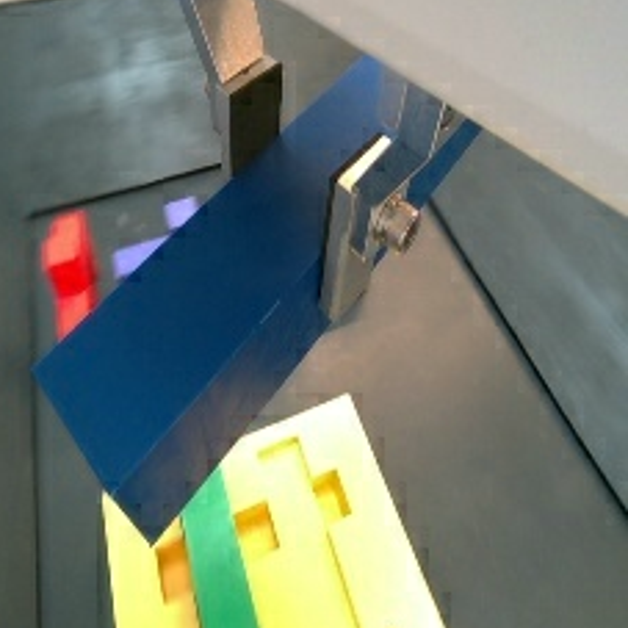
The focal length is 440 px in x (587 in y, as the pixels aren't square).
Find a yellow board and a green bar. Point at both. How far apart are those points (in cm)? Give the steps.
Yellow board: pixel (338, 587), depth ≈ 33.5 cm
Green bar: pixel (228, 618), depth ≈ 29.5 cm
Gap in the image plane ≈ 8.3 cm
Depth gap = 33.5 - 29.5 = 4.0 cm
Distance = √(gap in the image plane² + depth gap²) = √(8.3² + 4.0²) = 9.2 cm
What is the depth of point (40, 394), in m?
0.463
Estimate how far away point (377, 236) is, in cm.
12.2
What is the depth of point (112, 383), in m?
0.118
